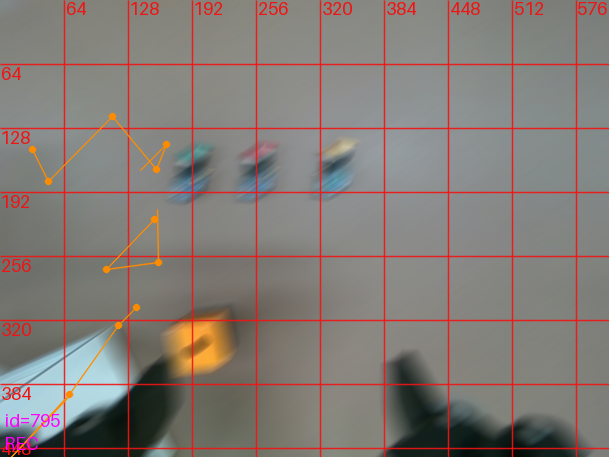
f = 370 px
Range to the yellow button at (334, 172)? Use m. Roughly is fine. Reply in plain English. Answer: Looks like 0.58m.
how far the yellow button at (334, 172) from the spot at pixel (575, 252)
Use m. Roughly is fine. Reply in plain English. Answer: About 0.43m apart.
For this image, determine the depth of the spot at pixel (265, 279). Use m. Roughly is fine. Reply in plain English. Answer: Around 0.63m.
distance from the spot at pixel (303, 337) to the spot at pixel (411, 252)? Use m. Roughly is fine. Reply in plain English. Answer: I get 0.24m.
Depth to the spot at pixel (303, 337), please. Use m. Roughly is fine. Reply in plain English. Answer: Close to 0.64m.
